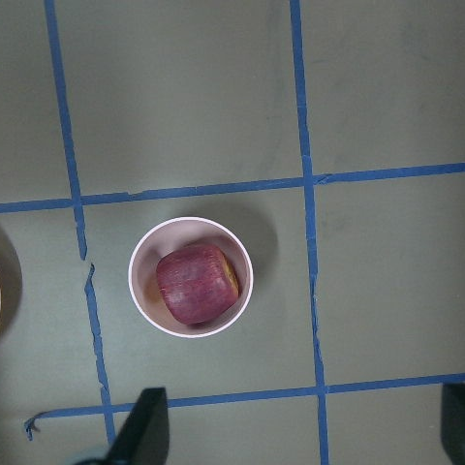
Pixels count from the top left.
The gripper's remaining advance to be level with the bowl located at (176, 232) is 31 centimetres.
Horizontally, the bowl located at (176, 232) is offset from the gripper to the left.
